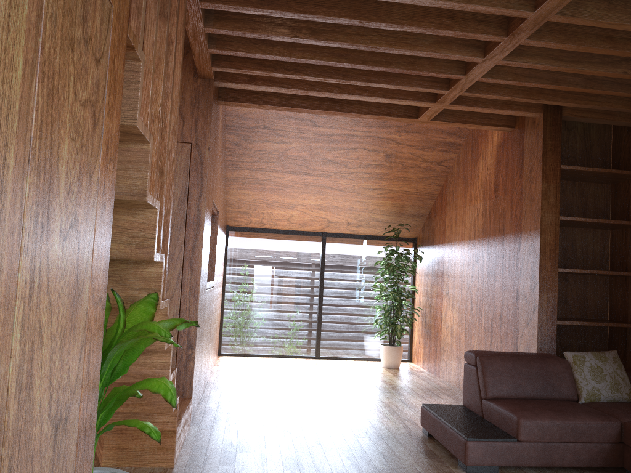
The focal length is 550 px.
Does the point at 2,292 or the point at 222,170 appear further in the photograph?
the point at 222,170

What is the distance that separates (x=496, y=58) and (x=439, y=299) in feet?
11.0

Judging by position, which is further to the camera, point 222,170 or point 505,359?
point 222,170

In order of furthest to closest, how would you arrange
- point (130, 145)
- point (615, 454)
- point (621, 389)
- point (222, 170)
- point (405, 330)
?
point (405, 330)
point (222, 170)
point (621, 389)
point (615, 454)
point (130, 145)

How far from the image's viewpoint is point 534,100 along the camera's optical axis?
3.75 meters

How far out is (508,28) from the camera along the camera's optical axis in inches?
111

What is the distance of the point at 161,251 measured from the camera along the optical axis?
218cm

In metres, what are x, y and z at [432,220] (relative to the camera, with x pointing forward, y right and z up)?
(6.37, 1.26, 0.22)

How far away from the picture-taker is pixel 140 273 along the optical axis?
2.03 m

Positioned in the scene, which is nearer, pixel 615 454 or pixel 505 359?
pixel 615 454

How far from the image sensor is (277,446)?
3.21 m

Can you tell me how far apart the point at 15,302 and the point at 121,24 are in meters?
0.75

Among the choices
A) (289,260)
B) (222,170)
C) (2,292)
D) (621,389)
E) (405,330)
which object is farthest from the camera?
(289,260)

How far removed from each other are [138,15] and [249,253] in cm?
514

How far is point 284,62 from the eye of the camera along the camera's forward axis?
11.6ft

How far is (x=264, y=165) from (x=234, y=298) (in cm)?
178

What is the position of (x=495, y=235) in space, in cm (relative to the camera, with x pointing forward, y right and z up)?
(469, 146, 3)

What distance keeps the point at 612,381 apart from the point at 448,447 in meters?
1.21

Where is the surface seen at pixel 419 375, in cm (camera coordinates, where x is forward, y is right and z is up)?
(590, 103, -147)

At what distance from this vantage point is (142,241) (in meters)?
1.84

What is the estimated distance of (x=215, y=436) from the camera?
334cm

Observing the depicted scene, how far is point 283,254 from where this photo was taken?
6.71 metres

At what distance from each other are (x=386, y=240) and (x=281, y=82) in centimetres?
345
